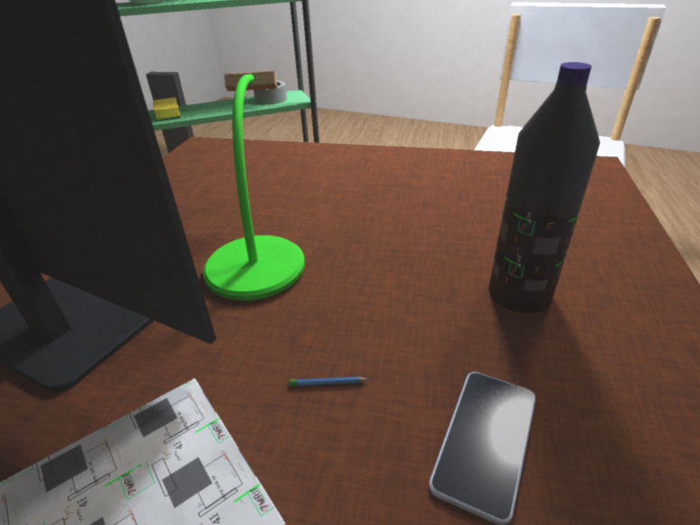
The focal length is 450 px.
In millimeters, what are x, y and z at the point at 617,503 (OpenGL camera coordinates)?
(245, -221, -414)

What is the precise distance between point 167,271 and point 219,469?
0.182m

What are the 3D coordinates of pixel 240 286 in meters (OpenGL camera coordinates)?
(-0.161, -0.035, -0.660)

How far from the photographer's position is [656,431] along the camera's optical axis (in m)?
0.470

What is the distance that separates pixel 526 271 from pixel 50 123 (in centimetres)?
53.5

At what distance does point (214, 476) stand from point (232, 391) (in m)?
0.150

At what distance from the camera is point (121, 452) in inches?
15.96

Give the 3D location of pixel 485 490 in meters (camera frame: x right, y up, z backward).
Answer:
(0.126, -0.212, -0.419)

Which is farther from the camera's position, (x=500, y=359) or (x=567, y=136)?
(x=500, y=359)

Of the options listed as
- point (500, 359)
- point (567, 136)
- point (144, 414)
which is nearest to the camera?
point (144, 414)

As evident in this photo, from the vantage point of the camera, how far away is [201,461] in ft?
1.299

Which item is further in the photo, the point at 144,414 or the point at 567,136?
the point at 567,136

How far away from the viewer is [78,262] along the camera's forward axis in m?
0.489

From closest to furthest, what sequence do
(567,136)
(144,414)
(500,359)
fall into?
1. (144,414)
2. (567,136)
3. (500,359)

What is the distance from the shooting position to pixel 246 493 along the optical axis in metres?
0.372

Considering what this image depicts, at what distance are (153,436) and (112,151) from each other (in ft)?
0.849

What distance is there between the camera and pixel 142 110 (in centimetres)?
31.3

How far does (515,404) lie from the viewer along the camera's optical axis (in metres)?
0.492

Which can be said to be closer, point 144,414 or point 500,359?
point 144,414

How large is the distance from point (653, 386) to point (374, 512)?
352 millimetres

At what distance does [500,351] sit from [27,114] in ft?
1.816

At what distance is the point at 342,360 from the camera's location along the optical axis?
0.562 m

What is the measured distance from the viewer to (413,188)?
929 millimetres
